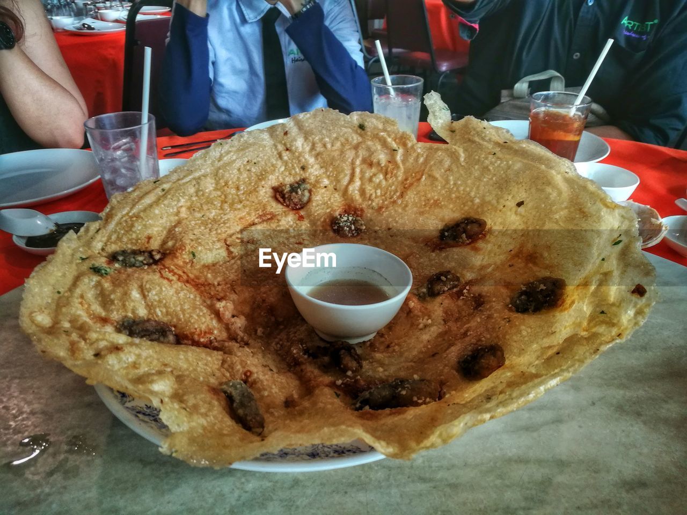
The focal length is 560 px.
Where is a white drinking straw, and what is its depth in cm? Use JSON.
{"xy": [146, 108], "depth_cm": 60.2}
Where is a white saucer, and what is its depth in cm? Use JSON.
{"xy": [584, 151], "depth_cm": 72.2}
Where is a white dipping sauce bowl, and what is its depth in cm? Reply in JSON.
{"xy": [342, 313], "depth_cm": 41.7}
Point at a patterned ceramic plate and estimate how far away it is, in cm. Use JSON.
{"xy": [264, 463], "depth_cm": 32.9}
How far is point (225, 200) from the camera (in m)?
0.495
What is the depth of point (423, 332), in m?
0.441
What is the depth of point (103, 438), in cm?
39.7
